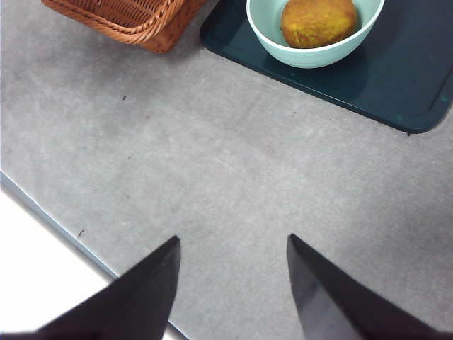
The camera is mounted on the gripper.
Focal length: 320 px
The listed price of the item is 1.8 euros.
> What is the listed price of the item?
The listed price of the item is 1.8 euros.
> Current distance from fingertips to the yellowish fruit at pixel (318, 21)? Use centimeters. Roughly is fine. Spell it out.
twenty-four centimetres
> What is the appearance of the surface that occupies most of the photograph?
A speckled grey, flat surface
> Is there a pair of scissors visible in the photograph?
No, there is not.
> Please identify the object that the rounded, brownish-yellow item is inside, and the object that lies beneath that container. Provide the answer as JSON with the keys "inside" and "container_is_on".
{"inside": "pale green bowl", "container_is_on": "dark tray"}
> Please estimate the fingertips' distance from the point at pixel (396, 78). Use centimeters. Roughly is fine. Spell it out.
twenty-six centimetres
